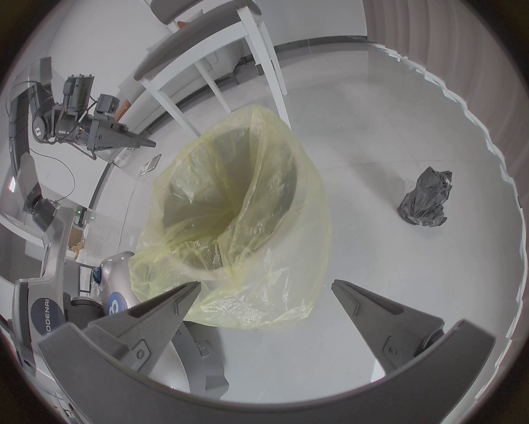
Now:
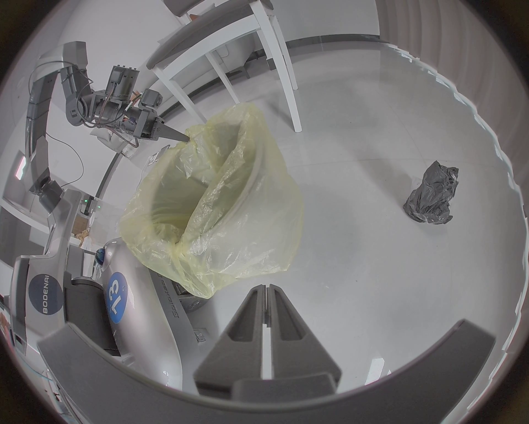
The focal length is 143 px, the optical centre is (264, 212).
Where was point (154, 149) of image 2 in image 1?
[146, 158]
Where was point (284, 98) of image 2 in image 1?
[274, 104]
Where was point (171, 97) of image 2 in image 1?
[159, 107]
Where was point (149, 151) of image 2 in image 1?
[140, 160]
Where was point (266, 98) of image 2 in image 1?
[256, 104]
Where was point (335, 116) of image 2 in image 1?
[325, 121]
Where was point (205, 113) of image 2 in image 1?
[195, 122]
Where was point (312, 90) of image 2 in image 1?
[302, 95]
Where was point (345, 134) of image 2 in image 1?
[336, 139]
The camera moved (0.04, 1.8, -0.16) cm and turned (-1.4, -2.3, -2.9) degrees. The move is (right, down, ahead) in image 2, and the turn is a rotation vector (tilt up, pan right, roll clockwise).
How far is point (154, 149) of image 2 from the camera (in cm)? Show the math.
Same point in image 1: (146, 158)
Lens distortion: too large to triangulate
Estimated depth ≈ 106.5 cm
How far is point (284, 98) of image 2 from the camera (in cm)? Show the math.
Same point in image 1: (274, 104)
Lens distortion: too large to triangulate
Estimated depth ≈ 59.9 cm
